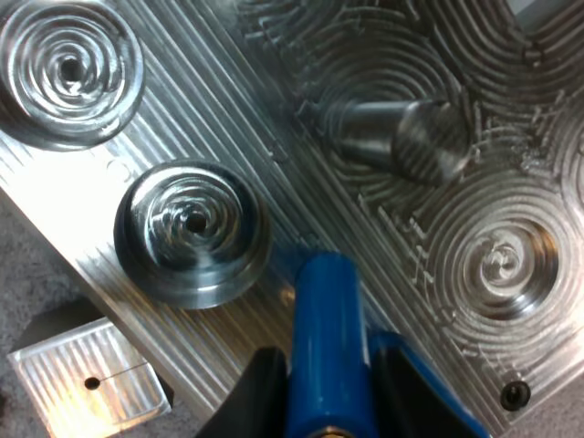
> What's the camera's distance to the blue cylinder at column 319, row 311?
Maybe 12.4 centimeters.
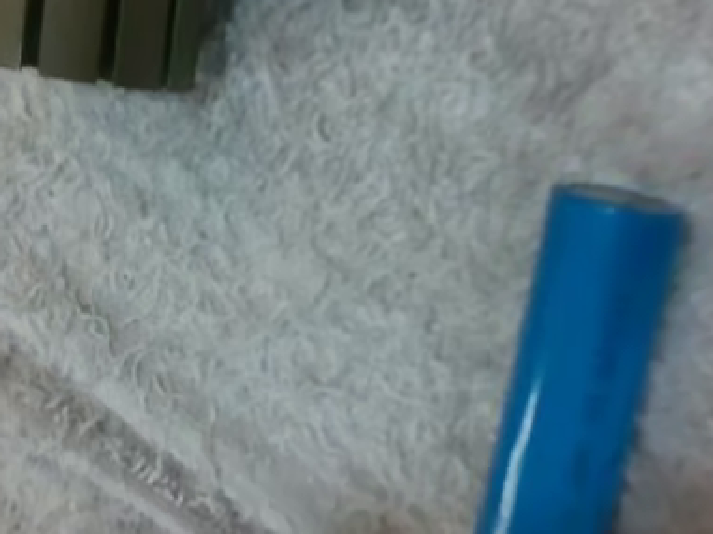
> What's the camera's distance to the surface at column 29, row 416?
Maybe 22.3 centimeters.
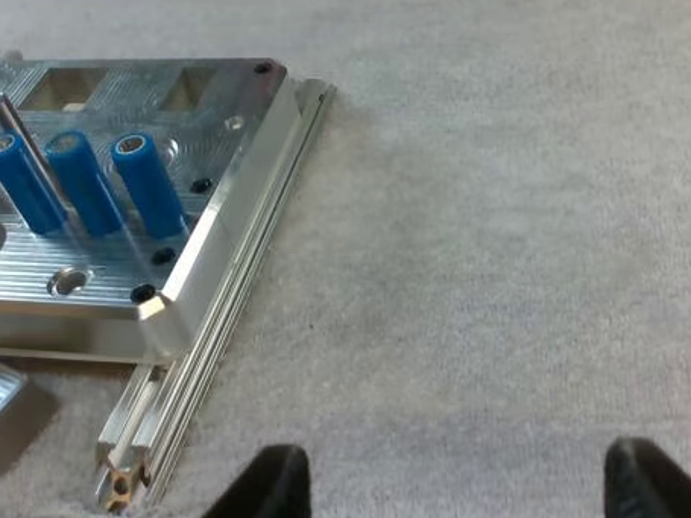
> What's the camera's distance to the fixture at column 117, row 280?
Maybe 40.5 centimeters.
